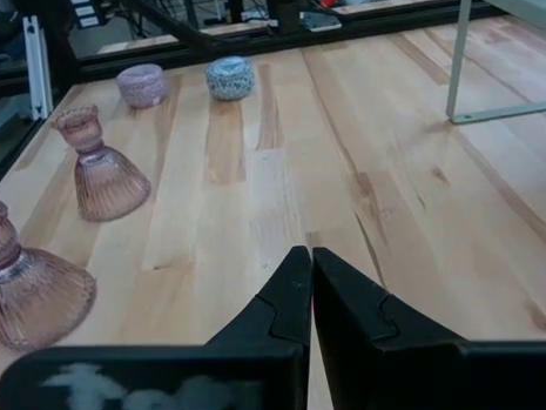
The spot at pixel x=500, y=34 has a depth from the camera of 0.543 metres.
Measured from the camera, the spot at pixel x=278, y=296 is 0.074 metres away.
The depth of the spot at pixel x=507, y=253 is 0.262 metres.
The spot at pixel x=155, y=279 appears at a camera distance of 0.289 metres.
